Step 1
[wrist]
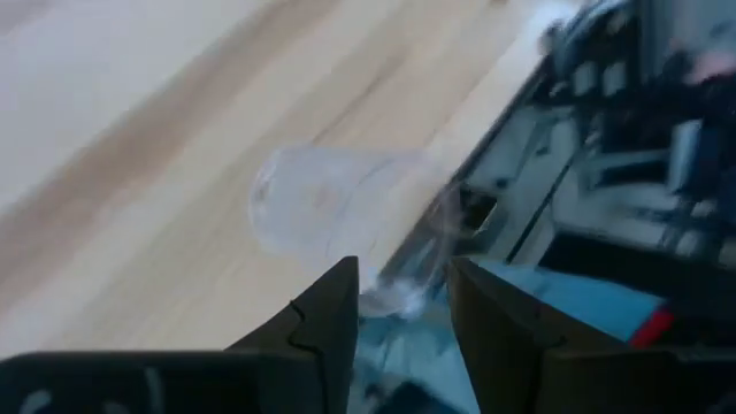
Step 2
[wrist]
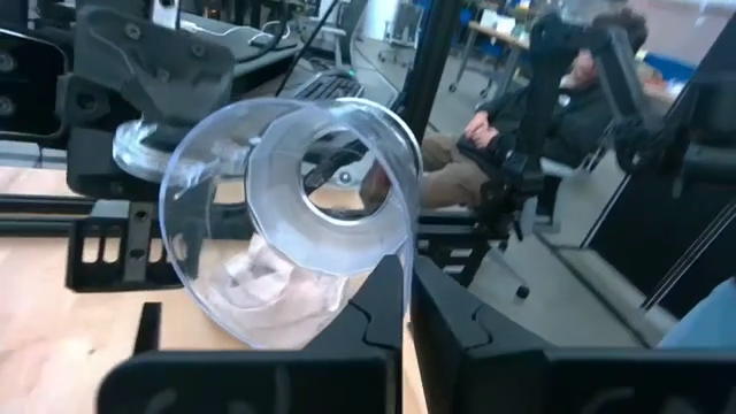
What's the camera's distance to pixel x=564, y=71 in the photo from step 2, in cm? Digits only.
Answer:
64.9
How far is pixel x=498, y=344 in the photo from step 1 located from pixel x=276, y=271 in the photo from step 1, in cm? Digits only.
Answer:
16.8
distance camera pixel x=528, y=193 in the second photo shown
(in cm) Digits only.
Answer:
70.2
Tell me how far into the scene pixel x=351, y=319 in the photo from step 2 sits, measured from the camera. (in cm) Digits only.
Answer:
6.8
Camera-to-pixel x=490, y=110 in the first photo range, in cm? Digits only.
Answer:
32.8
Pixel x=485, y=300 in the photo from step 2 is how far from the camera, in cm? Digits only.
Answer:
185.1
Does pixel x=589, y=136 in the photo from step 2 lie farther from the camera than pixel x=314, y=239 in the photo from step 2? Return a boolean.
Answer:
true
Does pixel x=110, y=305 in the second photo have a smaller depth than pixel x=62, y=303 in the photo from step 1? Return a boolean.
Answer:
false
